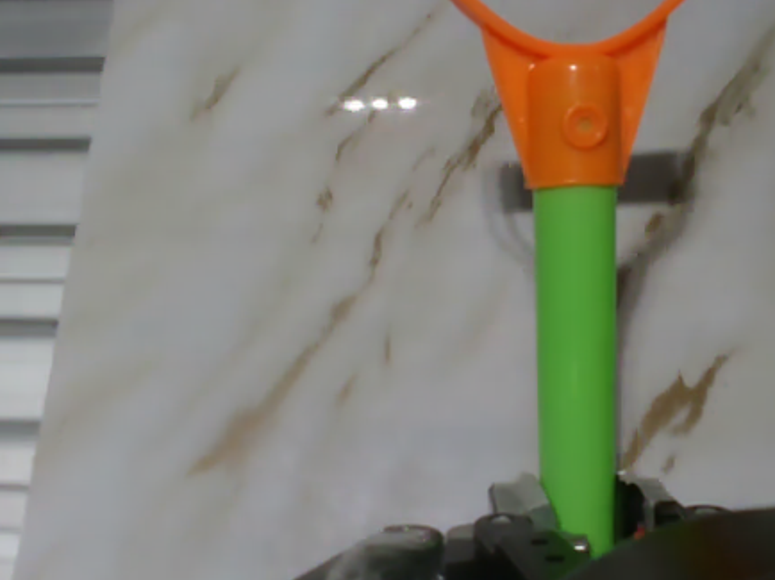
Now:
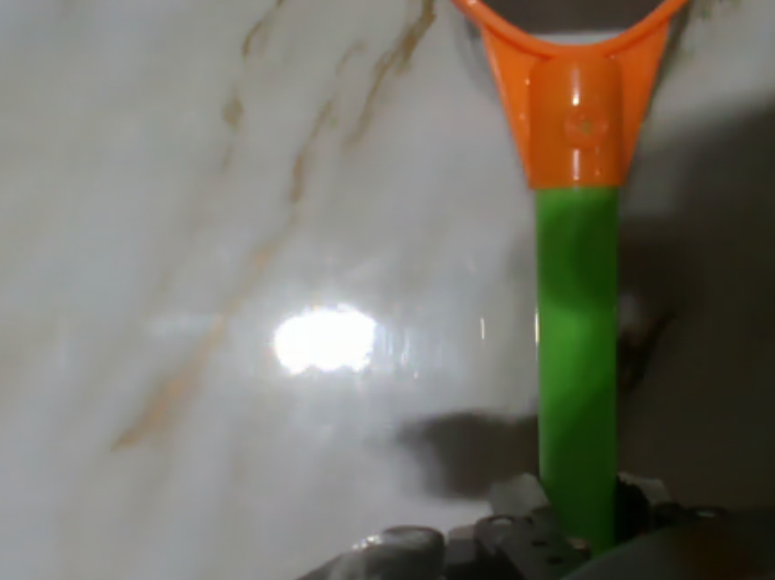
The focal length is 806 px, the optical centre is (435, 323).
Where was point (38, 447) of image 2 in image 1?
[119, 472]
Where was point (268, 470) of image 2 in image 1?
[332, 499]
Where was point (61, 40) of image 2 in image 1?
[193, 145]
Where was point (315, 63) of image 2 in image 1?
[395, 163]
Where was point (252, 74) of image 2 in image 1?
[344, 170]
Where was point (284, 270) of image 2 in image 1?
[359, 321]
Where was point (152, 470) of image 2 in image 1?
[222, 496]
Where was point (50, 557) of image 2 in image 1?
out of view
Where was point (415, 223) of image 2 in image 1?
[475, 285]
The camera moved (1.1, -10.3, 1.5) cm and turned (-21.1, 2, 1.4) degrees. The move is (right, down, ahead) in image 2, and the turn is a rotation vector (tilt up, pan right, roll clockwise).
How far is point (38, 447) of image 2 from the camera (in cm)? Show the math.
Match in image 1: (119, 472)
Lens distortion: small
Without the rotation = (119, 472) rotated by (21.1, -2, -1.4) degrees = (86, 180)
Disparity in y = 180 - 447 = -267 px
Pixels from centre = 180 - 323 = -143 px
Depth = (focal length × move down - pixels from centre × move ahead) / disparity = (806 × (-10.3) - (-143) × 1.5) / (-267) = (-8301.8 - (-214.5)) / (-267) = -8087.3 / (-267) = 30.3 cm
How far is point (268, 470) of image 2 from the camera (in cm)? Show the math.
Match in image 1: (332, 499)
Lens distortion: small
Without the rotation = (332, 499) rotated by (21.1, -2, -1.4) degrees = (305, 201)
Disparity in y = 201 - 470 = -269 px
Pixels from centre = 201 - 323 = -122 px
Depth = (focal length × move down - pixels from centre × move ahead) / disparity = (806 × (-10.3) - (-122) × 1.5) / (-269) = (-8301.8 - (-183)) / (-269) = -8118.8 / (-269) = 30.2 cm
